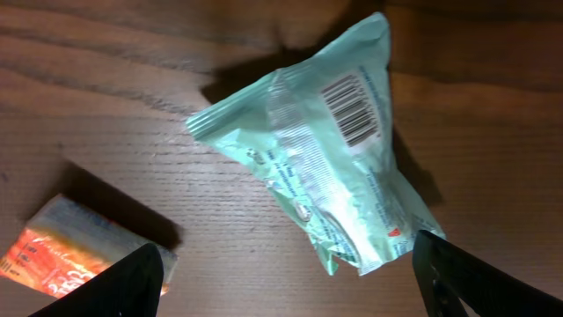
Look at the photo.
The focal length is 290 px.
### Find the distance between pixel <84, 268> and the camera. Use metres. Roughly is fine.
0.14

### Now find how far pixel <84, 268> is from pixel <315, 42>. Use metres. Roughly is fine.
0.15

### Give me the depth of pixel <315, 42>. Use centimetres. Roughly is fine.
12

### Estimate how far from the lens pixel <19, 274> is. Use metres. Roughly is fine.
0.14

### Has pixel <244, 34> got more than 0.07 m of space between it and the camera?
Yes.

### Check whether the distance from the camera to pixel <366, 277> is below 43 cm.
Yes.

